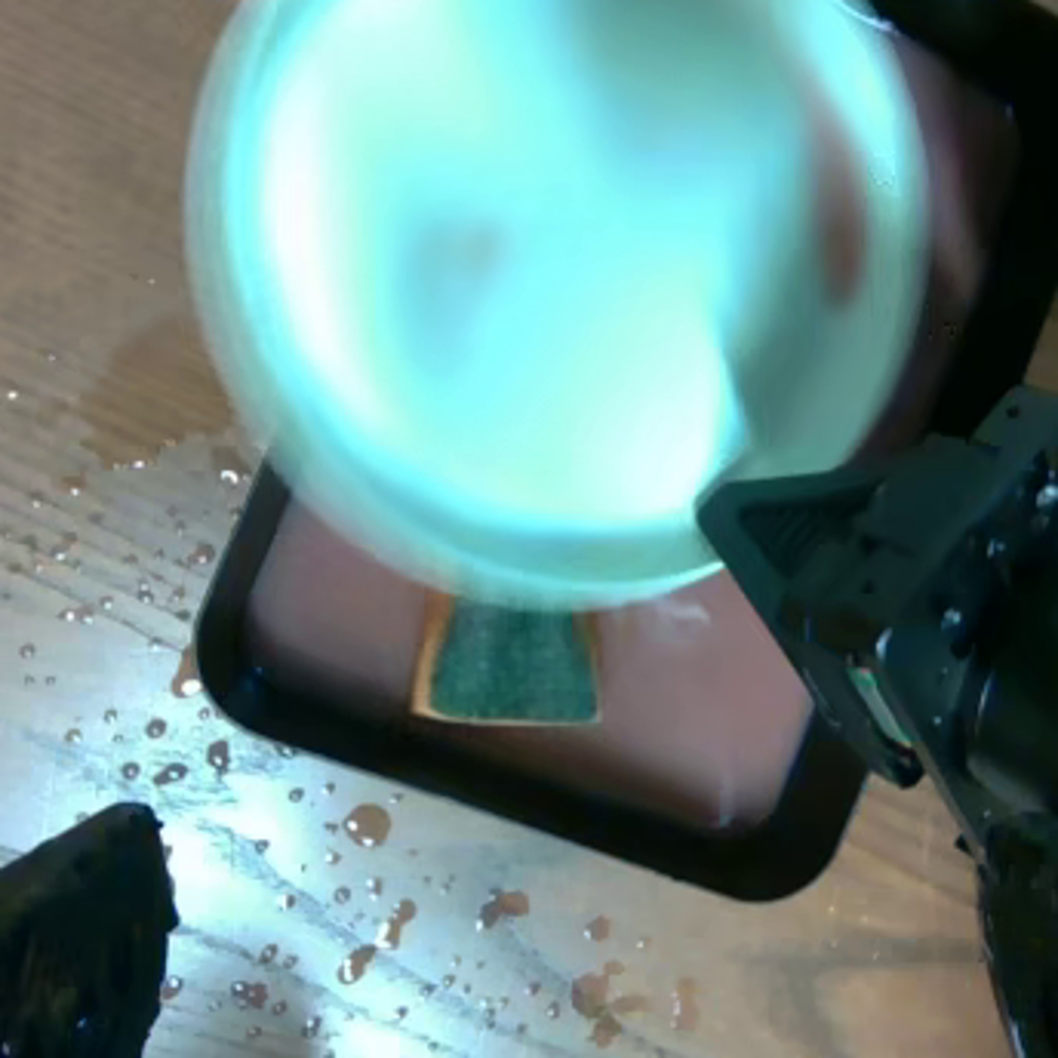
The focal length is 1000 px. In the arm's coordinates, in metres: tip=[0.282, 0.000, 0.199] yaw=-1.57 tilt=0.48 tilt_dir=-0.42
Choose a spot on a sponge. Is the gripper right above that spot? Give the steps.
Sponge: pixel (509, 662)
Going straight down, the gripper lands at: (432, 608)
Gap right in the image ≈ 0.020 m
Gap up in the image ≈ -0.014 m
Image right, in the arm's axes = (cos(yaw), sin(yaw)) = (cos(-1.57), sin(-1.57)) = (0.001, -1.000)
Image up, in the arm's axes = (-sin(yaw), cos(yaw)) = (1.000, 0.001)
Move = gap right · image right + gap up · image up = 0.020 · (0.001, -1.000) + (-0.014) · (1.000, 0.001) = (-0.014, -0.020) m
Target = tip + move = (0.282, 0.000) + (-0.014, -0.020) = (0.268, -0.020) m
Distance to move = √((-0.014)² + (-0.020)²) = 0.024 m
Lined up (within 0.02 m)? 0.024 ≥ 0.02, so no
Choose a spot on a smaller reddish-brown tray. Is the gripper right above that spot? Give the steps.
Smaller reddish-brown tray: pixel (662, 708)
Going straight down, the gripper lands at: (432, 608)
Gap right in the image ≈ 0.071 m
Gap up in the image ≈ -0.032 m
Image right, in the arm's axes = (cos(yaw), sin(yaw)) = (cos(-1.57), sin(-1.57)) = (0.001, -1.000)
Image up, in the arm's axes = (-sin(yaw), cos(yaw)) = (1.000, 0.001)
Move = gap right · image right + gap up · image up = 0.071 · (0.001, -1.000) + (-0.032) · (1.000, 0.001) = (-0.032, -0.071) m
Target = tip + move = (0.282, 0.000) + (-0.032, -0.071) = (0.250, -0.071) m
Distance to move = √((-0.032)² + (-0.071)²) = 0.078 m
Lined up (within 0.02 m)? 0.078 ≥ 0.02, so no
